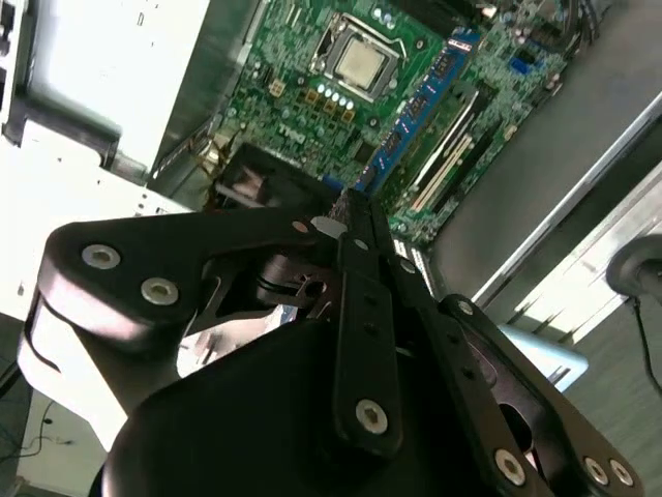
Input: Which is the far one, the point at (x=216, y=90) or the point at (x=347, y=322)?
Output: The point at (x=216, y=90) is the farther one.
Input: Which of these is closer to the viewer: the point at (x=354, y=205) or the point at (x=559, y=364)?
Output: Looks like the point at (x=354, y=205).
Input: Please report the distance between the lens and the point at (x=142, y=151).
Output: Roughly 9.9 inches.
Input: I want to know how far the point at (x=316, y=264) is from the camera.
Output: About 4.8 inches from the camera.
Input: How far away from the viewer does the point at (x=74, y=32) sit?
Output: Its depth is about 8.6 inches.
Input: Tell me how far it is between the point at (x=216, y=90) and the point at (x=142, y=151).
Output: roughly 4.6 inches
Input: Could you tell me how far apart the point at (x=74, y=32) and the point at (x=347, y=322) really are?
Output: Best guess: 9.2 inches.
